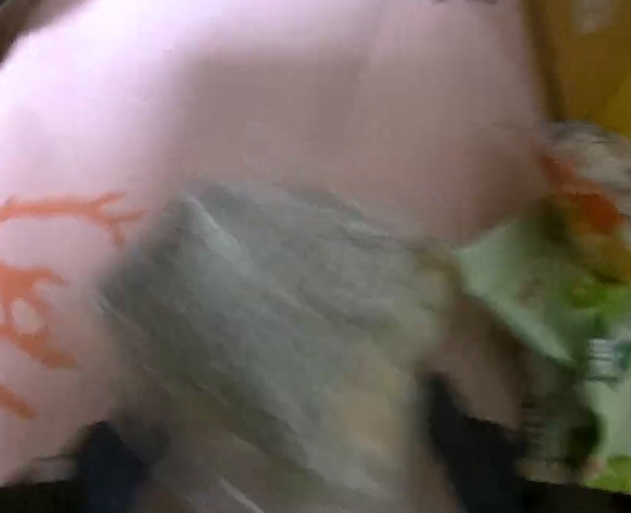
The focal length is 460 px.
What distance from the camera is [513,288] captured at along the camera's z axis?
0.349 ft

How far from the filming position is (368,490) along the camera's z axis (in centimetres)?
11.1

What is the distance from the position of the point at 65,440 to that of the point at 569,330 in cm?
13.7

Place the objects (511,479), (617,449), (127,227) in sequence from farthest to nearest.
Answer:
1. (127,227)
2. (617,449)
3. (511,479)

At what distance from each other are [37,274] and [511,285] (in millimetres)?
138

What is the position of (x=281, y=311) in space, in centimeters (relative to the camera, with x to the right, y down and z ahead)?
(-0.9, 1.5, 12.7)

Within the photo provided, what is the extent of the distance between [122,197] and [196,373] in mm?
68

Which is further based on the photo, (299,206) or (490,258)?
(299,206)

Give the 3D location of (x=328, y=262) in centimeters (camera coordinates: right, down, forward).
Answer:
(0.4, 0.2, 13.7)

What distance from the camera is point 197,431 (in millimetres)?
116

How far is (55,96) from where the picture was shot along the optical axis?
0.529 feet

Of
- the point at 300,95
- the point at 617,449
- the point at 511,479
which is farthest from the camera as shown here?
the point at 300,95

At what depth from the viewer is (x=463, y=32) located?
0.656ft

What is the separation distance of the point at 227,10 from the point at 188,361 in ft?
0.554

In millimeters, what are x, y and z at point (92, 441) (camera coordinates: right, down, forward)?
(-50, 41, 89)

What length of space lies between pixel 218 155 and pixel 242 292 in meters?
0.056

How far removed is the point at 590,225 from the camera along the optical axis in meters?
0.104

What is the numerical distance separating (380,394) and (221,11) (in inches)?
7.34

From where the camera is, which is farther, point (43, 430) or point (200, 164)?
point (200, 164)

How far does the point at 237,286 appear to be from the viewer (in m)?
0.131

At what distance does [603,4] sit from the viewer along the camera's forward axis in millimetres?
117

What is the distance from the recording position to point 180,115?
167 millimetres

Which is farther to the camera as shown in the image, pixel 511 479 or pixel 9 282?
pixel 9 282
